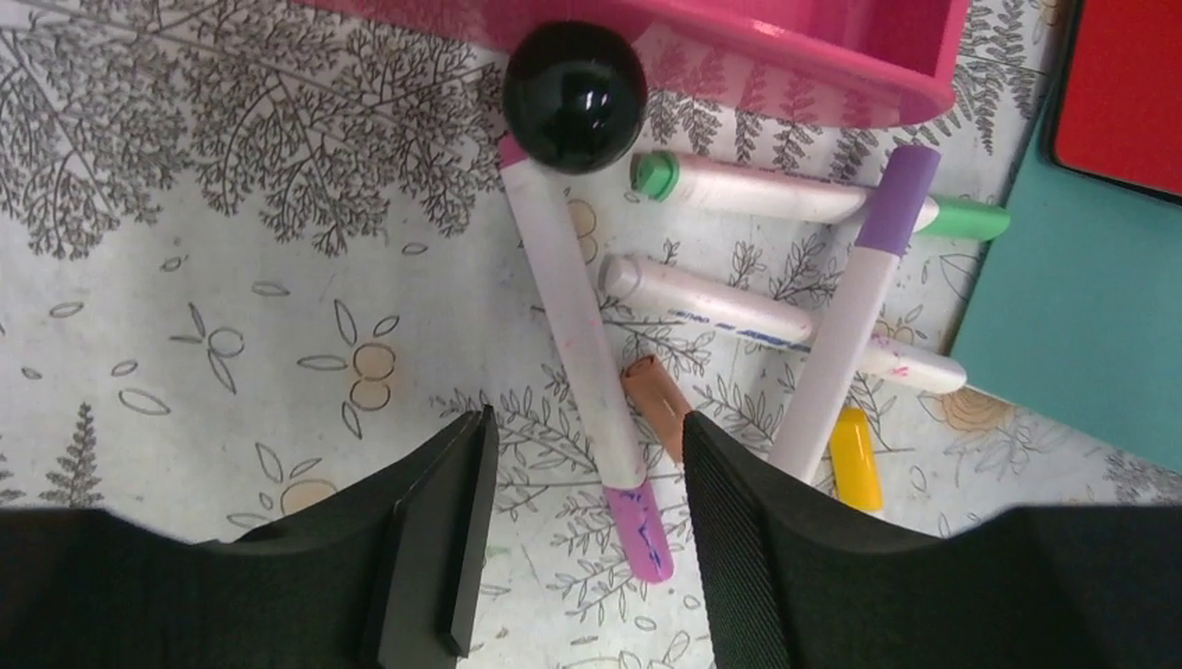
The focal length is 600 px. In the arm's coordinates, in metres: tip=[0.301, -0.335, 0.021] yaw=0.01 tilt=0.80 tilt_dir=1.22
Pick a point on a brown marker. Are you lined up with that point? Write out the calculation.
Brown marker: pixel (650, 386)
Going straight down, the gripper lands at: (576, 410)
Offset right in the picture ≈ 0.018 m
Offset up in the picture ≈ 0.005 m
Picture right, in the arm's axes = (cos(yaw), sin(yaw)) = (cos(0.01), sin(0.01)) = (1.000, 0.010)
Picture up, in the arm's axes = (-sin(yaw), cos(yaw)) = (-0.010, 1.000)
Move = offset right × picture right + offset up × picture up = 0.018 × (1.000, 0.010) + 0.005 × (-0.010, 1.000) = (0.018, 0.005) m
Goal = tip + move = (0.301, -0.335) + (0.018, 0.005) = (0.319, -0.330) m
Length of the move = √(0.018² + 0.005²) = 0.019 m
Lined up (within 0.02 m)? 0.019 < 0.02, so yes
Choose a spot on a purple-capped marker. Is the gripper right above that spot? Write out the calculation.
Purple-capped marker: pixel (896, 201)
Going straight down, the gripper lands at: (576, 410)
Offset right in the picture ≈ 0.083 m
Offset up in the picture ≈ 0.054 m
Picture right, in the arm's axes = (cos(yaw), sin(yaw)) = (cos(0.01), sin(0.01)) = (1.000, 0.010)
Picture up, in the arm's axes = (-sin(yaw), cos(yaw)) = (-0.010, 1.000)
Move = offset right × picture right + offset up × picture up = 0.083 × (1.000, 0.010) + 0.054 × (-0.010, 1.000) = (0.082, 0.055) m
Goal = tip + move = (0.301, -0.335) + (0.082, 0.055) = (0.383, -0.280) m
Length of the move = √(0.082² + 0.055²) = 0.099 m
Lined up (within 0.02 m)? 0.099 ≥ 0.02, so no
